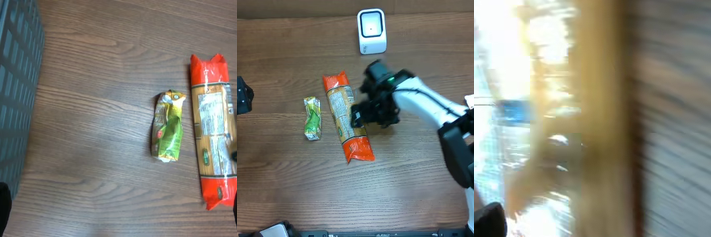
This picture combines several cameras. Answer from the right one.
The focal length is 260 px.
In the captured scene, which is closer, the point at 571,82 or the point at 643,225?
the point at 571,82

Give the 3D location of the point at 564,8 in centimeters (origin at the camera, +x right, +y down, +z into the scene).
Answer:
(-0.9, -3.7, 8.9)

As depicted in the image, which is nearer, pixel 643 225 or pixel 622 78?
pixel 622 78

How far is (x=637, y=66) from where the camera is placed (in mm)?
97

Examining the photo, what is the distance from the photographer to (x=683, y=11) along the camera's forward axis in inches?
3.19

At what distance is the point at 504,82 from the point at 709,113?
0.081 metres

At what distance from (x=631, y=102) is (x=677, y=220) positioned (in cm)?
5.7

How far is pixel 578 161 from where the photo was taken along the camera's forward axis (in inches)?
4.03

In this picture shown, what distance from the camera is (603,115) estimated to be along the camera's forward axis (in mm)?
100

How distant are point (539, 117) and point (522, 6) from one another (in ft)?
0.130

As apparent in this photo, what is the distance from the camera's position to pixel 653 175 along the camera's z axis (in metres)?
0.110

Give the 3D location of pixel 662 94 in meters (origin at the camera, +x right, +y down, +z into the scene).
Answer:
(0.026, -0.009, 0.095)

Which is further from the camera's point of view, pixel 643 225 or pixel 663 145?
pixel 643 225

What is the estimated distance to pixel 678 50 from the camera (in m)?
0.086

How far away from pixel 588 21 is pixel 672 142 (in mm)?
55

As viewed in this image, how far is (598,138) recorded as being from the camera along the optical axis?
101 millimetres

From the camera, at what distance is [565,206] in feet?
0.354

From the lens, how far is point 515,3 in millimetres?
97

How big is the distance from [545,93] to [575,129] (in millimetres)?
17

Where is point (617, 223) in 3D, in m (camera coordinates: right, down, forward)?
(0.011, 0.047, 0.115)
